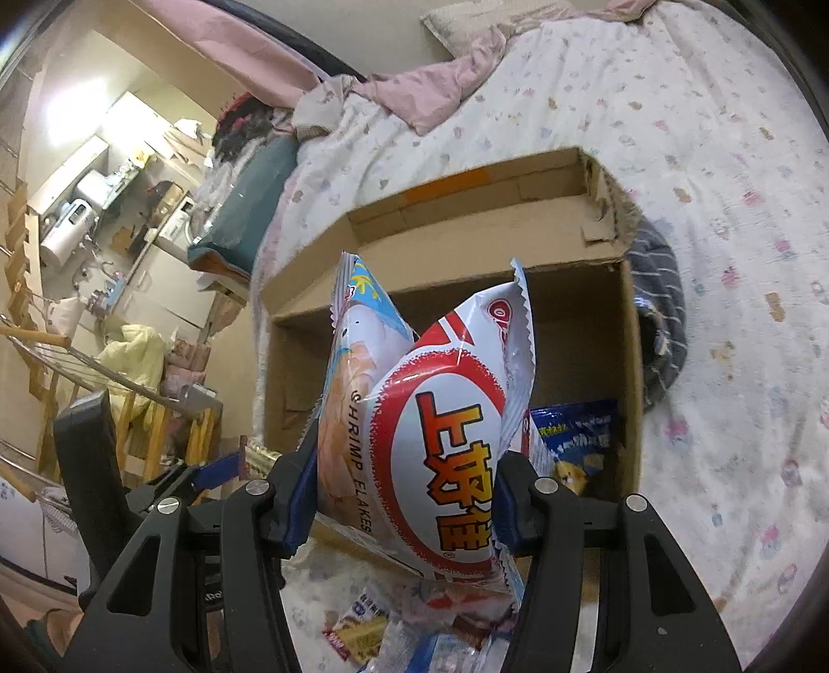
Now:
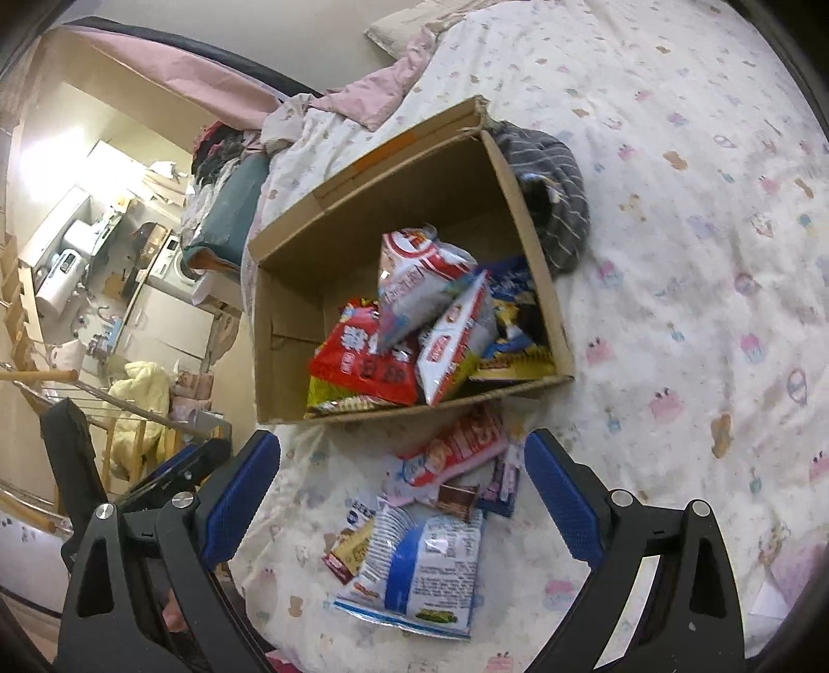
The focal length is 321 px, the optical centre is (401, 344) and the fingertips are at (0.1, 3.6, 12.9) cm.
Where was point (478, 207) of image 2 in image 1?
[562, 311]
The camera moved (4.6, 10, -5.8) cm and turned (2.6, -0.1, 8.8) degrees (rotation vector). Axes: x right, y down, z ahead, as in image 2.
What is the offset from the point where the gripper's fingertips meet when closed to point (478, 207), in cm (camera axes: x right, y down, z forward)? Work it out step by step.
Match in image 1: (562, 311)
Lens distortion: too large to triangulate
Depth ≈ 28.2 cm
Right of the camera ≈ 7.4 cm
Down from the camera ≈ -13.2 cm
From the fingertips = (right, down, depth) - fingertips = (7.4, -13.2, 28.2) - (0.1, 3.6, 12.9) = (7.3, -16.8, 15.3) cm
Between the fingers? no
